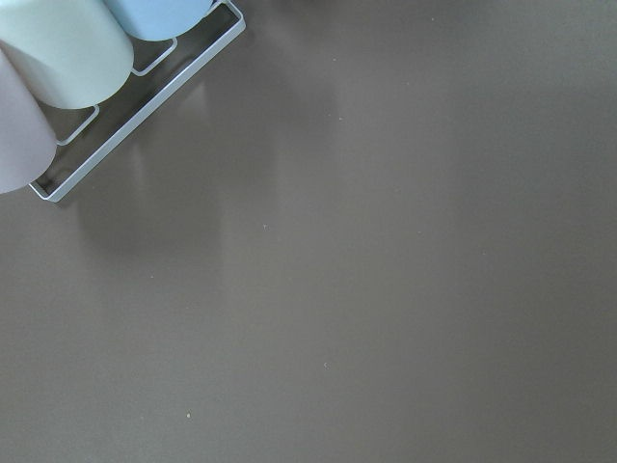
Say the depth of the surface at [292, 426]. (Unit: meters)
0.360

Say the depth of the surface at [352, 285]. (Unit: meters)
0.368

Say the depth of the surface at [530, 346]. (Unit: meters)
0.360

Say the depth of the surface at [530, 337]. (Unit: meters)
0.361

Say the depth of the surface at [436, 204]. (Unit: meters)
0.371

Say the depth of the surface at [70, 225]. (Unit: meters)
0.379

